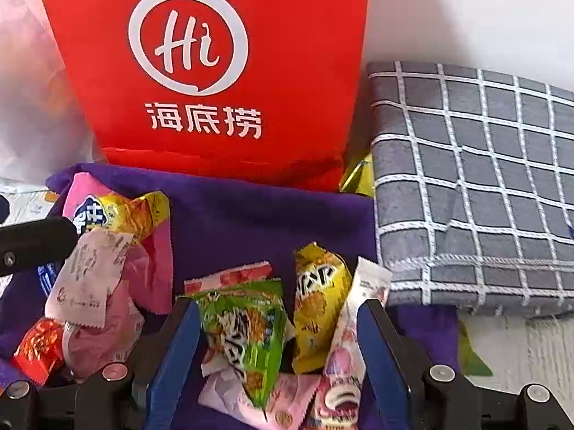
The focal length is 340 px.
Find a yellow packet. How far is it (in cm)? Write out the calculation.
Position in the image: (322, 275)
Endpoints: (294, 307), (339, 309)
Apparent size = sqrt((339 - 294)**2 + (309 - 307)**2) = 45 px
Actual size ~ 2.8 cm
Distance from the camera = focal length * actual size / apparent size = 340 * 2.8 / 45 = 21.2 cm
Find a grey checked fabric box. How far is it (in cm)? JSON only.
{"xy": [509, 201], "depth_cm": 23.8}
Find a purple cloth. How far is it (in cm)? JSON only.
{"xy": [226, 224], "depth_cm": 28.8}
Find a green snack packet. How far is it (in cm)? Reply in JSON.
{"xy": [242, 320], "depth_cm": 17.4}
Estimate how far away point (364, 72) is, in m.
0.311
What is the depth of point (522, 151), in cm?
26.5
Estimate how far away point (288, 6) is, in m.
0.169
